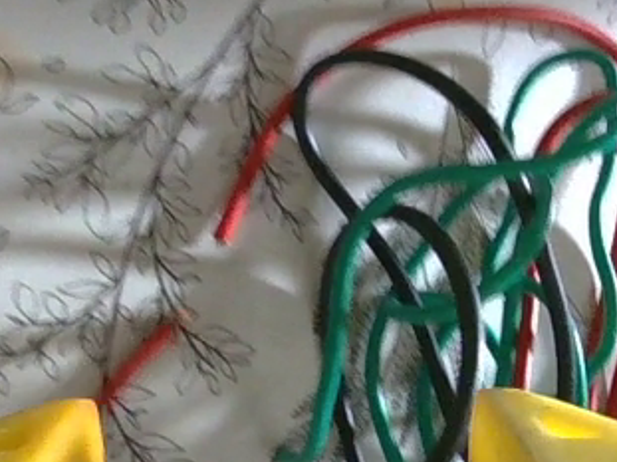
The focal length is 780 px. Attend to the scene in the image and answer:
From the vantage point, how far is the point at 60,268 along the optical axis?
134 millimetres

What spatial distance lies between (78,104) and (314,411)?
0.236 ft

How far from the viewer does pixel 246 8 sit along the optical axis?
0.14 meters

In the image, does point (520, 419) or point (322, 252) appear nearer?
point (520, 419)

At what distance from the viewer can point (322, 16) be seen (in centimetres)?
14.6

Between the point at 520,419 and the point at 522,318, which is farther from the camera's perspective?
the point at 522,318

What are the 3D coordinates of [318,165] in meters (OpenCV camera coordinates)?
(0.002, -0.012, 0.145)

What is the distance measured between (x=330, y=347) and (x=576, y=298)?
0.06 metres

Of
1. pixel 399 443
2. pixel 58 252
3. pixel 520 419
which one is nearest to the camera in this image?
pixel 520 419

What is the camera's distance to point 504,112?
0.16m

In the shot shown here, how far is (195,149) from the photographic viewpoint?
14.0cm

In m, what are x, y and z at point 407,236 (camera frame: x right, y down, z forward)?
(0.019, 0.001, 0.153)

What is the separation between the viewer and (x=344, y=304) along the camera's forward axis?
0.15m

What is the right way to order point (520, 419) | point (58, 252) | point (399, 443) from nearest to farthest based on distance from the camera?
point (520, 419), point (58, 252), point (399, 443)

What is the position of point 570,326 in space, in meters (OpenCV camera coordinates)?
(0.052, 0.019, 0.158)

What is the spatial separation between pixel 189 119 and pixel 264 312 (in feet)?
0.13

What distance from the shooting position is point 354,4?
0.15 metres

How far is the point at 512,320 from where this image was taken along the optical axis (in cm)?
16.2

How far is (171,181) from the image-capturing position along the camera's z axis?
0.14 meters

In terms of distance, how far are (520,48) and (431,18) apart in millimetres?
22

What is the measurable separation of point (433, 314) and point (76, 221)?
0.221ft

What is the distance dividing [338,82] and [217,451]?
0.07 metres
